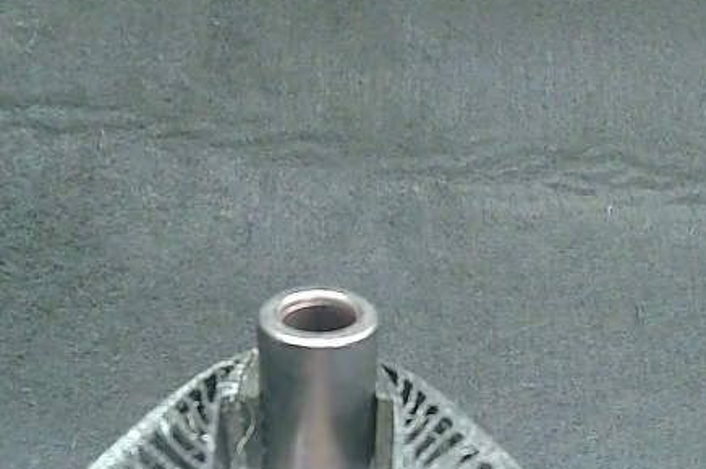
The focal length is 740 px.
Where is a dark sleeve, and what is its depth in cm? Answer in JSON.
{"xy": [316, 419], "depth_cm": 11.6}
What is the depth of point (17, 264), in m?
0.223
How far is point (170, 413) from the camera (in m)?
0.110
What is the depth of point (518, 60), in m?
0.283
